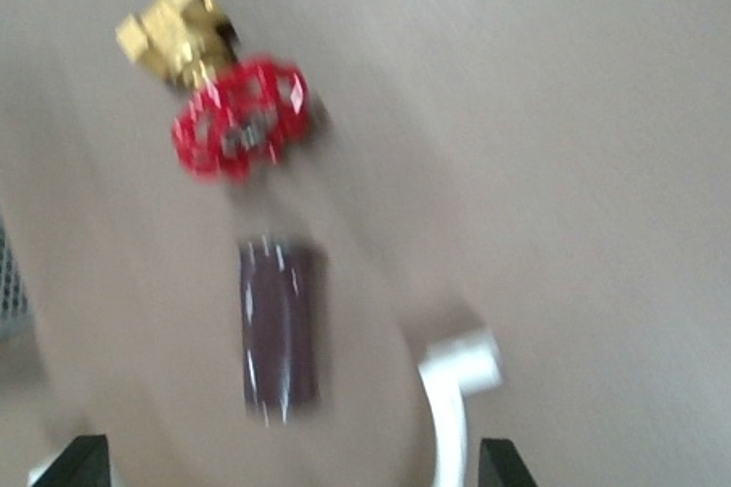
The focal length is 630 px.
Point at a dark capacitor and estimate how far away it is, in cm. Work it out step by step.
Location: (282, 327)
Opposite edges: (280, 240), (280, 421)
Span in the image = 421 − 240 = 181 px
Physical span ≈ 6.6 cm
Depth = focal length × physical span ÷ span in the image = 630 × 6.6 ÷ 181 = 23.0 cm
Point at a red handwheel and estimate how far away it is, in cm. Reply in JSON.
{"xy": [223, 115], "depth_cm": 20.1}
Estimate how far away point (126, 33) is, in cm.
22.7
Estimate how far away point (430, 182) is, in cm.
23.1
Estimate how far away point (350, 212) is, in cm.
23.9
